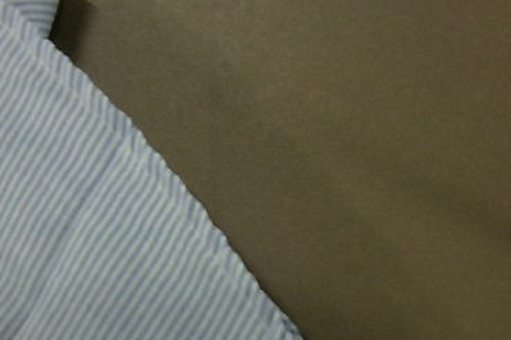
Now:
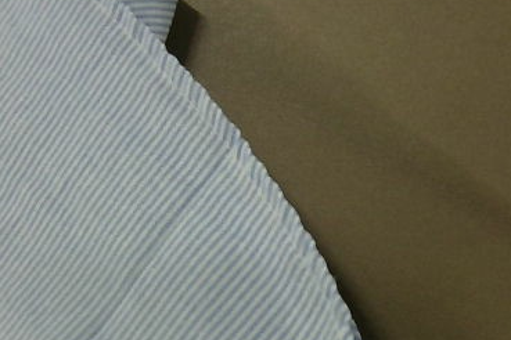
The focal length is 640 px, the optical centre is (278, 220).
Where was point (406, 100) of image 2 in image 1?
[497, 168]
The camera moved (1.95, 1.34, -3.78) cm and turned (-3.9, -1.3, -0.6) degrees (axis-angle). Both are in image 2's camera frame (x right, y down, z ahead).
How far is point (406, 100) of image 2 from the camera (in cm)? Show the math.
Match in image 1: (497, 168)
Lens distortion: small
Without the rotation = (497, 168) rotated by (3.9, 1.3, 0.6) degrees = (516, 126)
Disparity in x = 516 − 406 = 110 px
Pixels from centre = 516 − 278 = 238 px
Depth = (focal length × move right − pixels from centre × move ahead) / disparity = (640 × 1.95 − 238 × (-3.78)) / 110 = (1248 − (-899.64)) / 110 = 2147.64 / 110 = 19.5 cm
